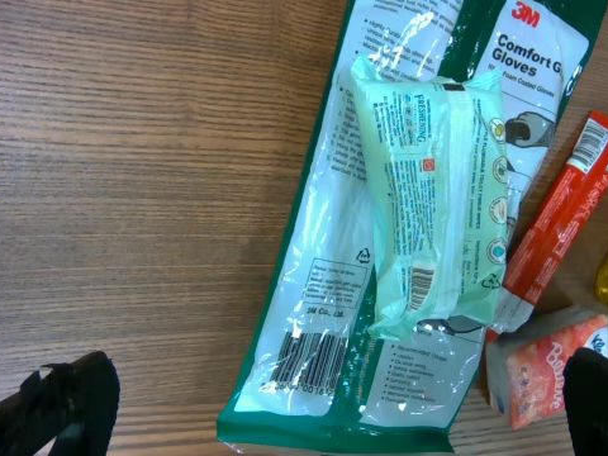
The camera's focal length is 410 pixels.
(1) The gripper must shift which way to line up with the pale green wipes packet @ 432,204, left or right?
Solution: right
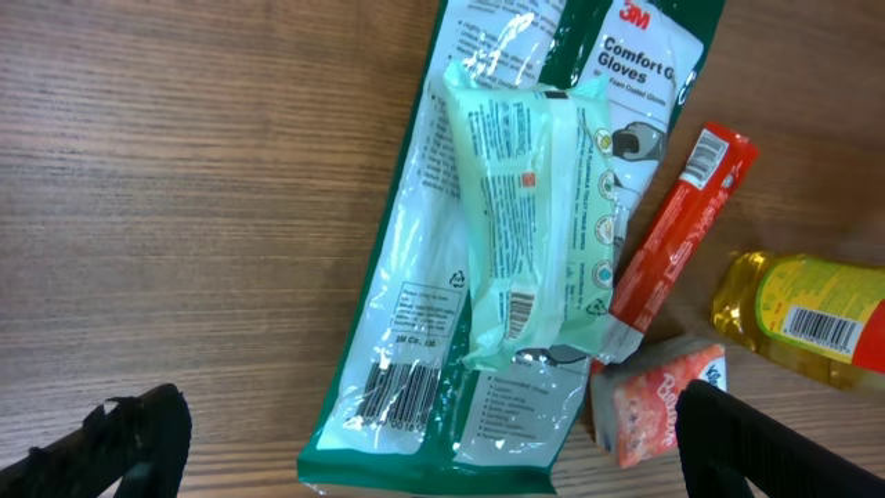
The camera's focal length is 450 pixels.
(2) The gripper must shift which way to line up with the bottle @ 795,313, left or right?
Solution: right
